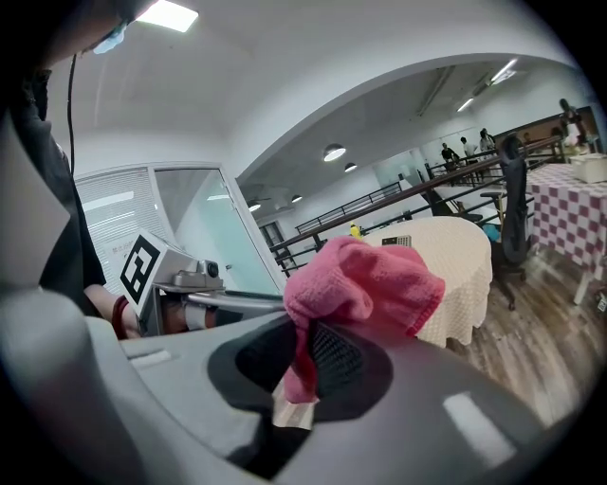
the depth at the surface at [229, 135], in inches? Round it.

81 inches

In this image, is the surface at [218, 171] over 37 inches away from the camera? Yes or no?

yes

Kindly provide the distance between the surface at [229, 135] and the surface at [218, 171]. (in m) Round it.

0.76 meters

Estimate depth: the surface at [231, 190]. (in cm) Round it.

203 centimeters

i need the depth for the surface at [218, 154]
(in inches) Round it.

79 inches

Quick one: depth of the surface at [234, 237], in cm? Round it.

225 centimeters

